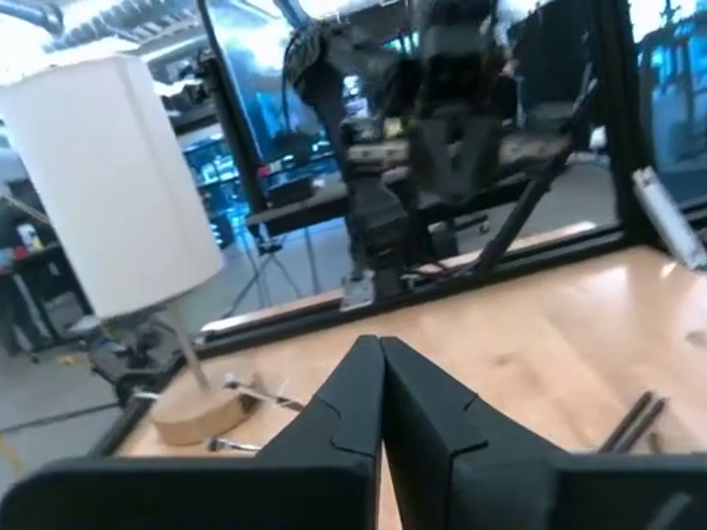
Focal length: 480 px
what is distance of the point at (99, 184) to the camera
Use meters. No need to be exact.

0.46 m.

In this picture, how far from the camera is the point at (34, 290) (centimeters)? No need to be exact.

391 cm.

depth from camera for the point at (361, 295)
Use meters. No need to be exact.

0.78 m.

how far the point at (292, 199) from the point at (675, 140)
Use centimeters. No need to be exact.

203 cm.

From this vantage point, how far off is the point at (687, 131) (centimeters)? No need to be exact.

229 cm.

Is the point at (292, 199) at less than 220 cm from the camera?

Yes.

